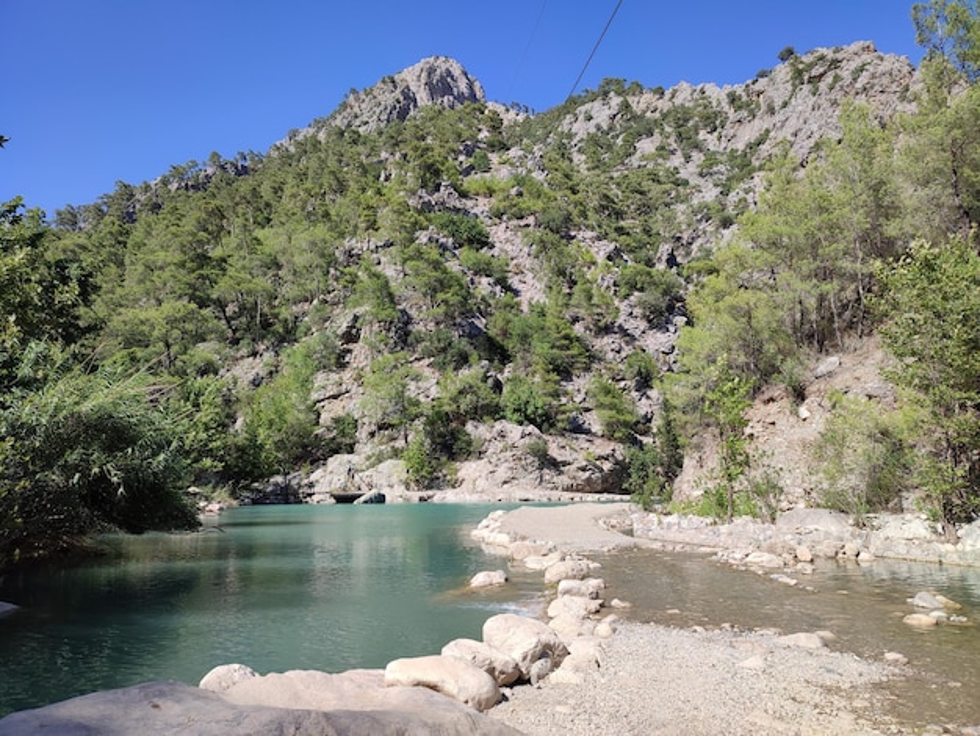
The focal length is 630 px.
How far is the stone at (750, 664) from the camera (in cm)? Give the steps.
Edge pixels: (738, 663), (765, 665)
Actual span: about 35.5 cm
Apparent span = sqrt((765 - 738)^2 + (665 - 663)^2) = 27 px
Distance = focal length * actual span / apparent span = 630 * 35.5 / 27 = 828.3 cm
